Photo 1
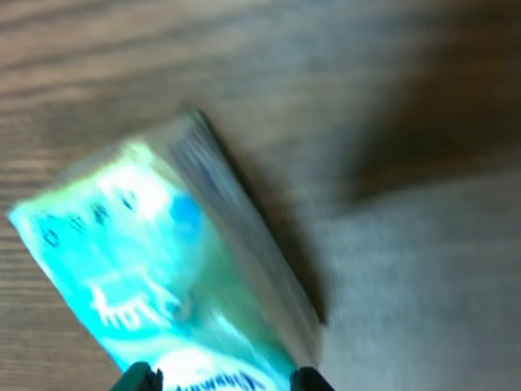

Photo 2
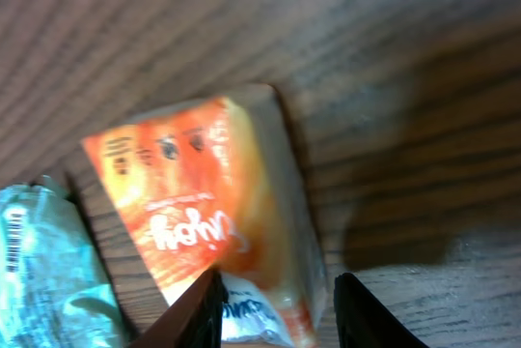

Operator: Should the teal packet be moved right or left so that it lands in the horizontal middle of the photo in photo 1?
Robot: right
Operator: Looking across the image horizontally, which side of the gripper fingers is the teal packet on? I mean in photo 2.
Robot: left
